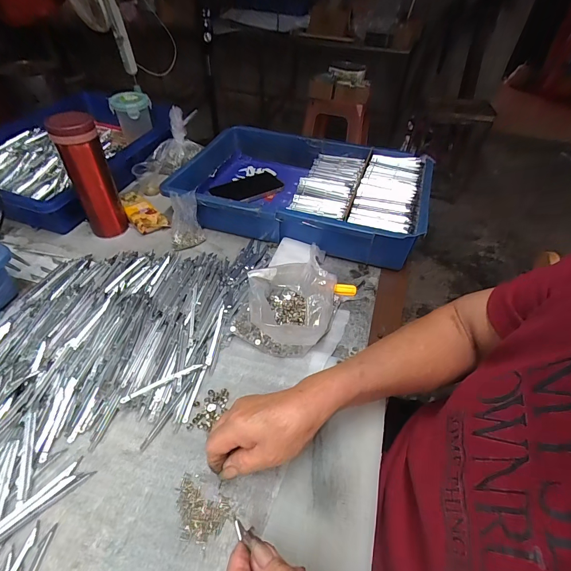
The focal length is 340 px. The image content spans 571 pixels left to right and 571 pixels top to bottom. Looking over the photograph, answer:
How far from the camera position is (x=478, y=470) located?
22.2 cm

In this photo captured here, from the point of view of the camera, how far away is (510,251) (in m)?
1.42

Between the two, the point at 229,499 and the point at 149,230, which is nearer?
the point at 229,499

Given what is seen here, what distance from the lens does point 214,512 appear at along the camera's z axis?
0.30 metres

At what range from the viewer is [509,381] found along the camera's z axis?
22.9cm

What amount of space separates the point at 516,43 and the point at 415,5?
0.83m

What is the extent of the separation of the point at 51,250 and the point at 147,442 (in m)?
0.37

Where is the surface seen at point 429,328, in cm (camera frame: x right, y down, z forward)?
(14.6, 4.4, 33.9)

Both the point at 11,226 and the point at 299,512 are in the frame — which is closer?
the point at 299,512

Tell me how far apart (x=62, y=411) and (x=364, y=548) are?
32.1 cm

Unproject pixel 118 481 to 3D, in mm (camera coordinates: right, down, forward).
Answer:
(-160, 188, 322)

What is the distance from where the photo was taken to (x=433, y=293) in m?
1.29

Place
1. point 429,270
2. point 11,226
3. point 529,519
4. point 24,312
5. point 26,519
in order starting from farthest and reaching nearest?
point 429,270 > point 11,226 > point 24,312 > point 26,519 > point 529,519

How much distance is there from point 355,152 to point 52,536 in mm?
689

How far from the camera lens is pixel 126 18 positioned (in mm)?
1649

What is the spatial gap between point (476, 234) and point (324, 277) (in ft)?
4.46

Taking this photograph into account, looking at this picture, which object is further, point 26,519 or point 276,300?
point 276,300

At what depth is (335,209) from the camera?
22.08 inches

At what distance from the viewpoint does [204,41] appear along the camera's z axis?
5.053ft

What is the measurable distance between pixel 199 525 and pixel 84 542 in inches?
3.82

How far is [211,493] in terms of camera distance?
31.7 cm

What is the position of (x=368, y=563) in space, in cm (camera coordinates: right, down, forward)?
(6.9, 23.0, 27.8)

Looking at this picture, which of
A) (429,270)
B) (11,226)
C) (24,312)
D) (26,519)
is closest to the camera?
(26,519)
